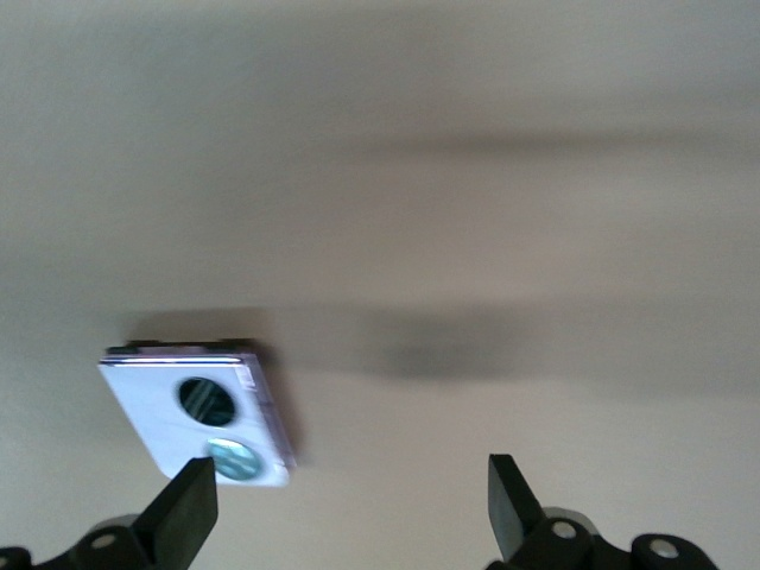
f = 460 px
the lavender flip phone at pixel column 196, row 410 forward distance from tips along the gripper's pointing direction: 2.3 in.
the lavender flip phone at pixel column 196, row 410 offset left or right of the fingertips: 3.2 in left.
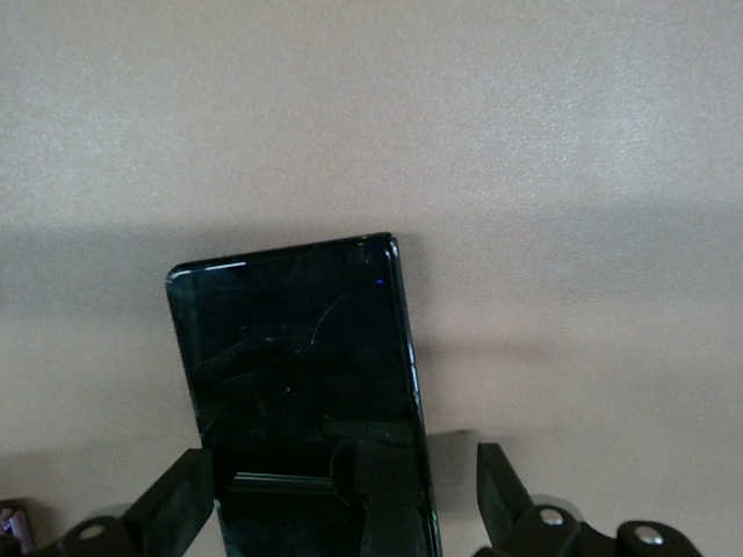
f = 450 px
the long slim black phone at pixel column 291, row 361 offset left or right of the fingertips: 0.6 in left.
